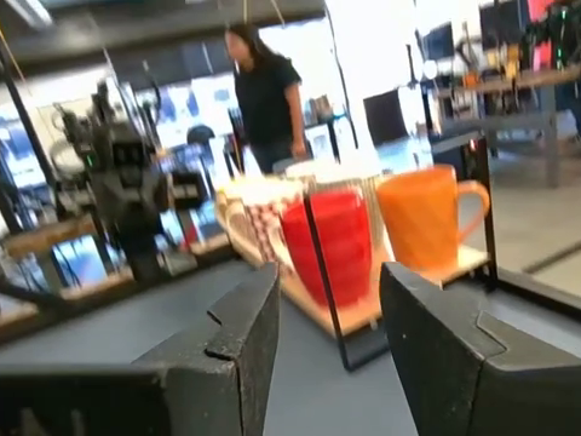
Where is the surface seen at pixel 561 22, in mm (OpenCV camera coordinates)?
(2019, -1459, 2848)

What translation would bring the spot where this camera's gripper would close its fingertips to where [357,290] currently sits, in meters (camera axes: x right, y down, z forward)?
(0.054, 0.054, 0.286)

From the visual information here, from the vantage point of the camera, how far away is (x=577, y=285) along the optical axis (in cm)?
167.3

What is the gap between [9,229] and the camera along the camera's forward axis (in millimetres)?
1450

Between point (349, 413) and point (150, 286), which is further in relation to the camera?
point (150, 286)

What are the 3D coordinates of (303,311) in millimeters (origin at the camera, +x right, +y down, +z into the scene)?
(16, 118, 495)

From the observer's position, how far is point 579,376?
0.04 meters

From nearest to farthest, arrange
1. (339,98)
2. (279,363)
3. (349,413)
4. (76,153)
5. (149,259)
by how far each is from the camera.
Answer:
(349,413), (279,363), (76,153), (149,259), (339,98)

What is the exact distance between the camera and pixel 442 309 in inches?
3.01

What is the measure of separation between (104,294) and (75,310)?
0.05 metres

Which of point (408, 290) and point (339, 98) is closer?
point (408, 290)

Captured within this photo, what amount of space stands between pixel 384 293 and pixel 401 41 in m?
3.52

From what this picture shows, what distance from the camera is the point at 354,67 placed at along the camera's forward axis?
3059mm

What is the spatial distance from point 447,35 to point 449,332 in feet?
11.84

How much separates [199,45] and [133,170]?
2.57 meters

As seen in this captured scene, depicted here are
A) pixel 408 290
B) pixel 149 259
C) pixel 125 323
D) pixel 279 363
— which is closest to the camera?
pixel 408 290

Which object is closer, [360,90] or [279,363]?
[279,363]

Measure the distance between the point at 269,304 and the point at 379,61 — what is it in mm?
3387

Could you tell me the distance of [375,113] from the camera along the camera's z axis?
9.434ft

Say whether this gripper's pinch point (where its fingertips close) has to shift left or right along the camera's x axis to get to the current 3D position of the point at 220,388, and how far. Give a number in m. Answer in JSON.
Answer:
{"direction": "left", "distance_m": 0.022}

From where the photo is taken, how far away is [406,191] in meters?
0.40

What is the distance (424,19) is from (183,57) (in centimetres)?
192.0

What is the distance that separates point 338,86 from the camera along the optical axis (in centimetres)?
301.9

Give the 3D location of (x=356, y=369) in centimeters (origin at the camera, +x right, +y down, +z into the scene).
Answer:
(6.3, 14.4, 37.0)

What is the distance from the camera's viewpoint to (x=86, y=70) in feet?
8.64

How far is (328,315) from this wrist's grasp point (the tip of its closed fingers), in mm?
299

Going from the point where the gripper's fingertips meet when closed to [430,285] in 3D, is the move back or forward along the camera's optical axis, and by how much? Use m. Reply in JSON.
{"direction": "back", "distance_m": 0.019}
